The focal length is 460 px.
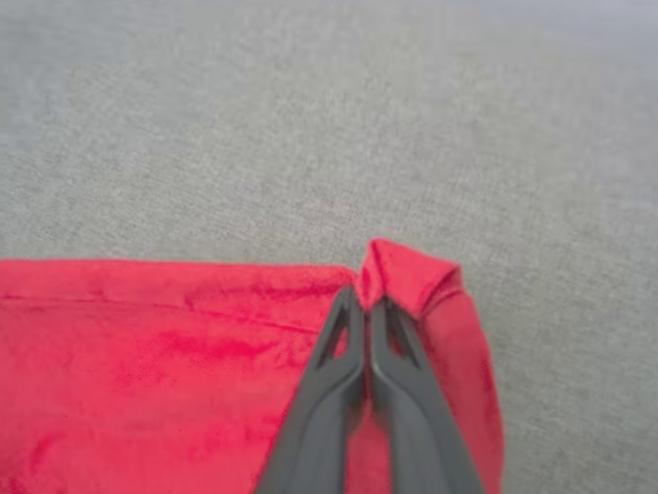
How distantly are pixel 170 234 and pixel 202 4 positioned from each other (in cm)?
16.8

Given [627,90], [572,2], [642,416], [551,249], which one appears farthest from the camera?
[572,2]

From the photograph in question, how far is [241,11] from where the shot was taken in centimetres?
30.0

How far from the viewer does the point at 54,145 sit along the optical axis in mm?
269

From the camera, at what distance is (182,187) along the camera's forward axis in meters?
0.248

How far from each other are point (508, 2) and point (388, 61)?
23.6 centimetres

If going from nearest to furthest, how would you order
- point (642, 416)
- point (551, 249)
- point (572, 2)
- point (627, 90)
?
1. point (642, 416)
2. point (551, 249)
3. point (627, 90)
4. point (572, 2)

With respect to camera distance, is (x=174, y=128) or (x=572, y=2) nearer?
(x=174, y=128)

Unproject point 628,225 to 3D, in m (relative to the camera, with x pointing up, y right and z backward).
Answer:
(0.011, 0.150, -0.216)

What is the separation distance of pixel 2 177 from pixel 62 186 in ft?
0.127

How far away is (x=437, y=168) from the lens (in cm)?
23.8

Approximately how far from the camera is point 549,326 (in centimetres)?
19.9

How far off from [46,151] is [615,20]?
1.517ft

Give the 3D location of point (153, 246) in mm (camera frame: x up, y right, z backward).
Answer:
(0, -89, -236)

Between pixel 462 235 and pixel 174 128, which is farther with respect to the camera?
pixel 174 128

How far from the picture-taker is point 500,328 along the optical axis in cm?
20.1

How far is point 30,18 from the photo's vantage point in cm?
31.8

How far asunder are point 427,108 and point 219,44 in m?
0.136

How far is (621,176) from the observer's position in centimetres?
22.8

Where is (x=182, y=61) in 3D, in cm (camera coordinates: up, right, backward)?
(11.2, -8.8, -28.5)

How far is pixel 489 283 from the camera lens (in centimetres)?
21.0

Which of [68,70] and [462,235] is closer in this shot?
[462,235]

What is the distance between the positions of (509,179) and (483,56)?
0.289ft
